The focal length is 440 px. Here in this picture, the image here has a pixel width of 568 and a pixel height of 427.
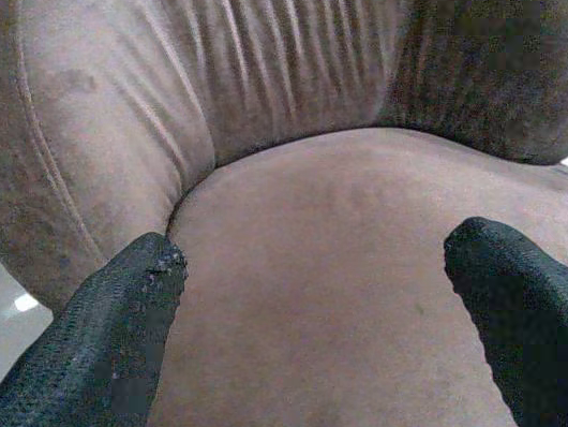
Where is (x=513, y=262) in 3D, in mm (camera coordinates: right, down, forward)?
(43, 9, 82)

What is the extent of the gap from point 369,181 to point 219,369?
1.140 ft

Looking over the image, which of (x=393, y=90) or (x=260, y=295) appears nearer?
(x=260, y=295)

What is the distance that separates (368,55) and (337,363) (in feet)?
1.654

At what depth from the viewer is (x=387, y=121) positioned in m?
0.801

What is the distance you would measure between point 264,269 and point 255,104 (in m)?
0.283

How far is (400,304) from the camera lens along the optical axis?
48.6 cm

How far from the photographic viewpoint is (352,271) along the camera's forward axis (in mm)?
518

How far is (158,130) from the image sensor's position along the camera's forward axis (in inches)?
22.24

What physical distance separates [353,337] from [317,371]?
5.3 centimetres

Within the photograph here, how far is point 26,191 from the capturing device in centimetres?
39.4

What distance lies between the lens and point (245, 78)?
66.1cm

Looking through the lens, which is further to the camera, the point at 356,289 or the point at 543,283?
the point at 356,289

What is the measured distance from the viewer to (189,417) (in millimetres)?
433

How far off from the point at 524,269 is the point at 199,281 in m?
0.480

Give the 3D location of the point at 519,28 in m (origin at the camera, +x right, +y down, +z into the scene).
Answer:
(0.344, -0.270, 0.647)

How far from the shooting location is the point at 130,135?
50.1 cm

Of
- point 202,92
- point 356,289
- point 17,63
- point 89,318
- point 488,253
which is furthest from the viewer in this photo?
point 202,92

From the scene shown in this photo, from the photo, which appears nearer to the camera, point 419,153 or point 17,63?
point 17,63

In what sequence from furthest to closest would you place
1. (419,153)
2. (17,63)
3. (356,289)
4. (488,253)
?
(419,153) > (356,289) > (17,63) > (488,253)

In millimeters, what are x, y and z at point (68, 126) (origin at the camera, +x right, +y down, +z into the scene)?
(-205, -82, 418)

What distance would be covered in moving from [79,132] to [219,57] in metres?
0.270

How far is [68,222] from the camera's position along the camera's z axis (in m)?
0.417
